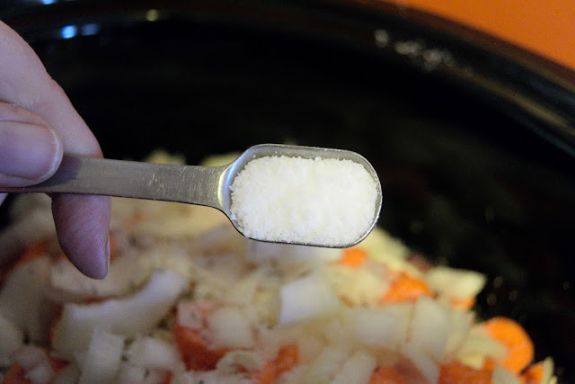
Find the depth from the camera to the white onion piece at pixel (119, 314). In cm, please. ~22.3 cm
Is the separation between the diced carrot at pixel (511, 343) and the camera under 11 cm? no
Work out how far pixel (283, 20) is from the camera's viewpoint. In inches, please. ~9.3 in
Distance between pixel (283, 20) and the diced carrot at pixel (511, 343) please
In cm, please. ~13.9 cm
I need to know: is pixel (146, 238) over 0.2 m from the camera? yes
